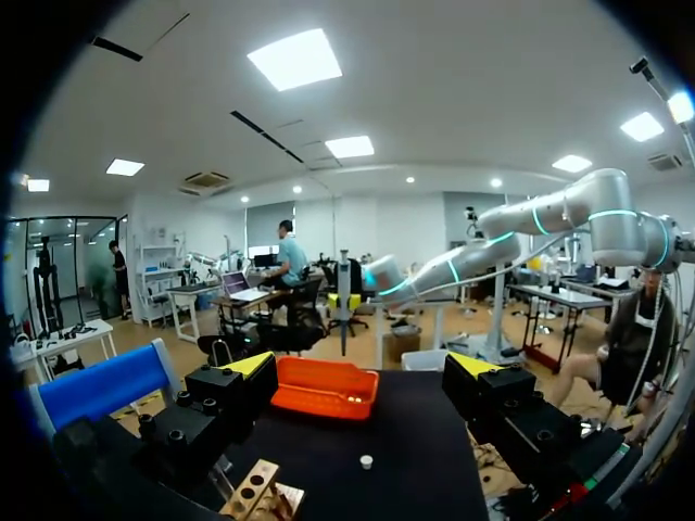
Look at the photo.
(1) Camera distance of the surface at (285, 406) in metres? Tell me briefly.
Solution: Looks like 0.50 meters.
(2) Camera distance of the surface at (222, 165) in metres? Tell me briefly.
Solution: Looks like 2.90 meters.
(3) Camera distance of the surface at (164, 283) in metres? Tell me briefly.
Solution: Looks like 3.33 meters.
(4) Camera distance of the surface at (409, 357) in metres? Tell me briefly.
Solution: Looks like 1.77 meters.
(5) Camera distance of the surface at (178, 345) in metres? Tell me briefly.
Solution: Looks like 2.30 meters.
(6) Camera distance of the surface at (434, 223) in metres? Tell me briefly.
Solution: Looks like 5.11 meters.
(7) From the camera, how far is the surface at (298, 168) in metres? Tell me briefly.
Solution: Close to 3.65 meters.
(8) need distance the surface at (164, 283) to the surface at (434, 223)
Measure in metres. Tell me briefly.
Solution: That's roughly 6.02 meters.
